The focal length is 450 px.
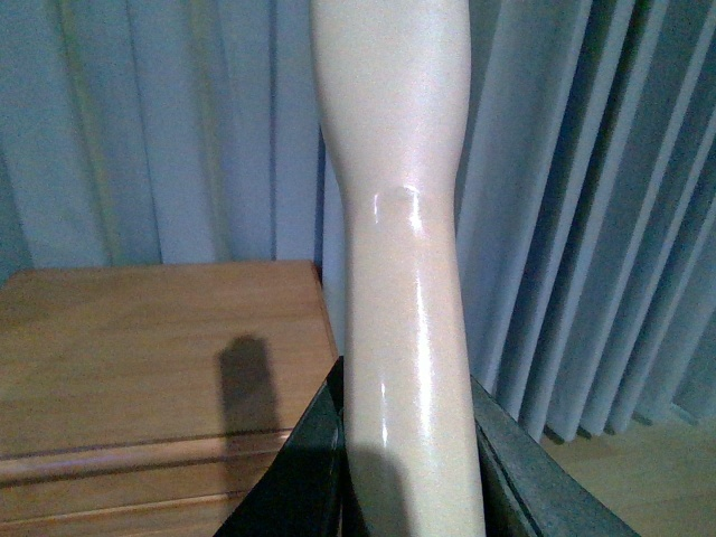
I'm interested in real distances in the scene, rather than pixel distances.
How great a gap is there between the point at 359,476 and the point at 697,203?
1.11m

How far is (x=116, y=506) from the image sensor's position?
1.554 feet

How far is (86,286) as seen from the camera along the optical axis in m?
0.71

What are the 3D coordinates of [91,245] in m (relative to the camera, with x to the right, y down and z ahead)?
(-0.455, -0.049, 0.755)

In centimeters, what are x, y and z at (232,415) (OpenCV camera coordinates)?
(-13.7, 15.4, 48.3)

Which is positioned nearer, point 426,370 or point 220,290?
point 426,370

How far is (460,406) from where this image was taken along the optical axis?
76mm

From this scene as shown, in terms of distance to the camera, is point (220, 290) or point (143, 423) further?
point (220, 290)

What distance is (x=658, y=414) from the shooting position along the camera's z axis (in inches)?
47.41

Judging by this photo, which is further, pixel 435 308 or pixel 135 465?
pixel 135 465

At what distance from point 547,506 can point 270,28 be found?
2.442 ft

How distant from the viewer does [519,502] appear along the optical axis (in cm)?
6.2

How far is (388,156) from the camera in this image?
8.9 cm

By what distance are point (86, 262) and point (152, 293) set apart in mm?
165

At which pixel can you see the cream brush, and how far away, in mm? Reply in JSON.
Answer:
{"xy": [397, 224], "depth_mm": 84}

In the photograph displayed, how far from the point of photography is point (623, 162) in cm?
82.4

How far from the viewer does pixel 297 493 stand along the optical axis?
0.06 meters

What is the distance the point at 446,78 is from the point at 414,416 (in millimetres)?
69
